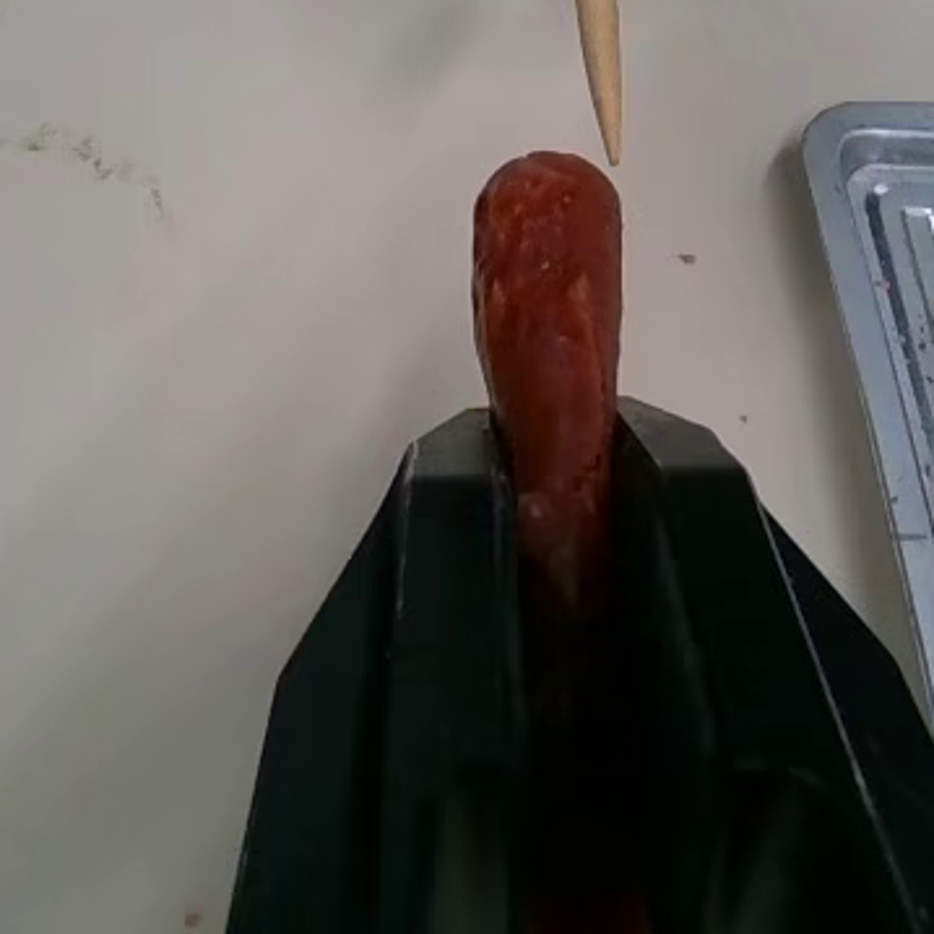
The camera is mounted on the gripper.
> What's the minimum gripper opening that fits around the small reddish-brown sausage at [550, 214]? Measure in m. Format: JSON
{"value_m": 0.010}
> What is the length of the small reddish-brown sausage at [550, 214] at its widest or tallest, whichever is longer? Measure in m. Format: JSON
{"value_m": 0.037}
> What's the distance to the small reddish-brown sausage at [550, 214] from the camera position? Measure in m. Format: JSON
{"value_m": 0.084}
